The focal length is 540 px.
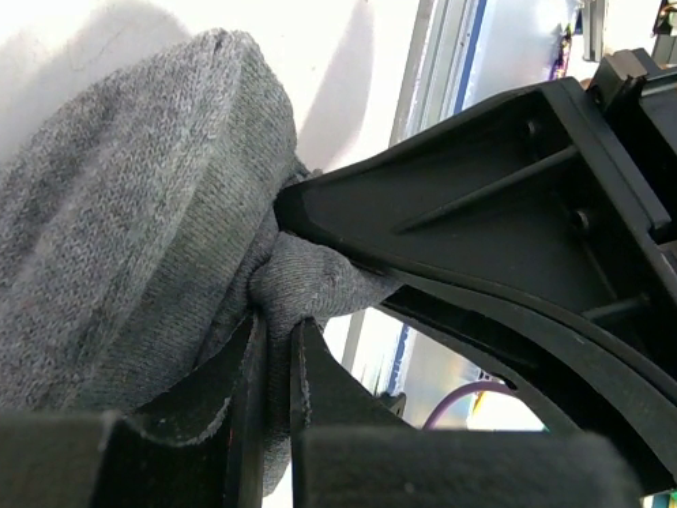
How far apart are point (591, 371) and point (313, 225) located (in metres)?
0.077

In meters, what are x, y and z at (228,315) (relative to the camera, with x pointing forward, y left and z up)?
(0.127, 0.027, -0.015)

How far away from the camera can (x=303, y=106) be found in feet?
0.544

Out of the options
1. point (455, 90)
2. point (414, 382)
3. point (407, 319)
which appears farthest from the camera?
point (414, 382)

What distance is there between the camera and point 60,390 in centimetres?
8.7

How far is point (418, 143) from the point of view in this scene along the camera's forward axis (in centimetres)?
14.9

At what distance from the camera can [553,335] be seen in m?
0.126

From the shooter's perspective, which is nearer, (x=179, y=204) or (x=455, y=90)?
(x=179, y=204)

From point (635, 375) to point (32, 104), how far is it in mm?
128

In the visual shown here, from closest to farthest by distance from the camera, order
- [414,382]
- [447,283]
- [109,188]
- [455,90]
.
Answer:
[109,188]
[447,283]
[455,90]
[414,382]

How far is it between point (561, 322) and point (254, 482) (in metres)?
0.075

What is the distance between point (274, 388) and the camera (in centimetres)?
12.3

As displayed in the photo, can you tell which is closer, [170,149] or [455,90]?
[170,149]

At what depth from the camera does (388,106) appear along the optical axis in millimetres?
227

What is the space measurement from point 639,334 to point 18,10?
14.1cm

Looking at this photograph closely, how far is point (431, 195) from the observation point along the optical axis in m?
0.148

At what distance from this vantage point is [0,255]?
0.266ft

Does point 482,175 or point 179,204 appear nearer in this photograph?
point 179,204

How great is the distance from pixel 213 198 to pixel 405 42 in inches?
5.92

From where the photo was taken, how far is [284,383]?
123mm

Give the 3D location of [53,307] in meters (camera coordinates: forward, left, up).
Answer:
(0.083, 0.046, -0.009)

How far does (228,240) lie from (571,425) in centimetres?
10.4

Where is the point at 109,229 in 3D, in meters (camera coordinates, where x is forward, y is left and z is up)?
(0.086, 0.038, 0.004)
